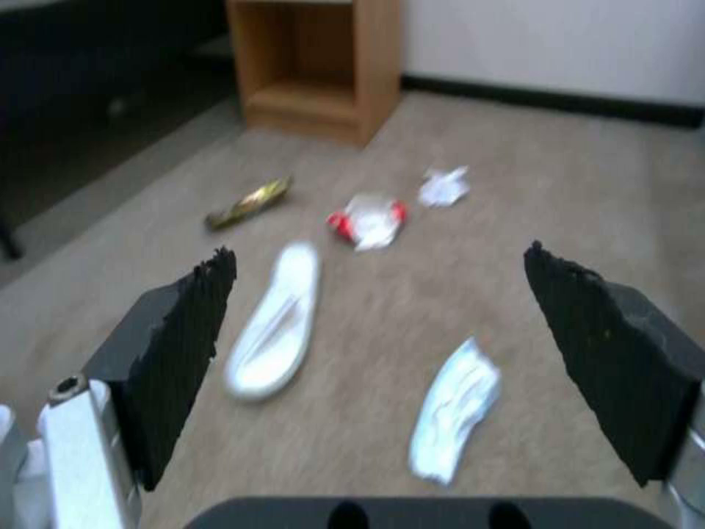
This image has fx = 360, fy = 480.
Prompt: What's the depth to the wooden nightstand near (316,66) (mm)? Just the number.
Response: 1246

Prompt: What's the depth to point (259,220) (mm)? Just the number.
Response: 766

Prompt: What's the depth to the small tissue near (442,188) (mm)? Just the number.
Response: 797

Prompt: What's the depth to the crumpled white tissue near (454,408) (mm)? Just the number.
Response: 430

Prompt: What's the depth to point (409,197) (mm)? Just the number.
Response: 798

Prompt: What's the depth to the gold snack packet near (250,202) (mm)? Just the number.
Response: 774

